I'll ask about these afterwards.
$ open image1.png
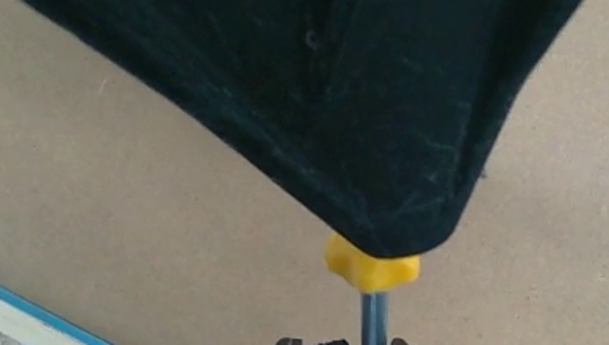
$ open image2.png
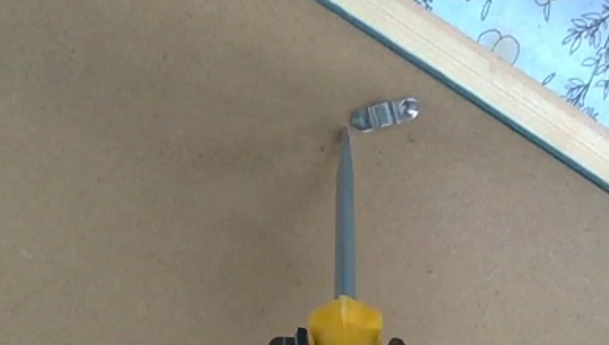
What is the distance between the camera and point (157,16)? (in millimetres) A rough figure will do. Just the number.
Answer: 249
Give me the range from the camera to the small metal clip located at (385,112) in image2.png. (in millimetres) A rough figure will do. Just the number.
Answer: 235
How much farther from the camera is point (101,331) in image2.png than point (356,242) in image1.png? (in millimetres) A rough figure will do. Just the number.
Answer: 161
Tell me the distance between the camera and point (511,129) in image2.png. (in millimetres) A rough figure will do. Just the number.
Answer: 230
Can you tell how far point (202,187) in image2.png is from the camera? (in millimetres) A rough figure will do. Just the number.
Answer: 247
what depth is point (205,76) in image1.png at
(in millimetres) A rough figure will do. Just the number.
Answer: 65
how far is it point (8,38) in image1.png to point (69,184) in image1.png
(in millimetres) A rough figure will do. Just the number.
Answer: 69
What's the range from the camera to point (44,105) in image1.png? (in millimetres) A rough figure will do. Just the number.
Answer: 313
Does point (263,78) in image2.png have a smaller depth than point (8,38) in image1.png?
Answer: Yep
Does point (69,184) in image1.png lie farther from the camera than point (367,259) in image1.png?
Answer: Yep
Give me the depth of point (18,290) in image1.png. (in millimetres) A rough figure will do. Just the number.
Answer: 319
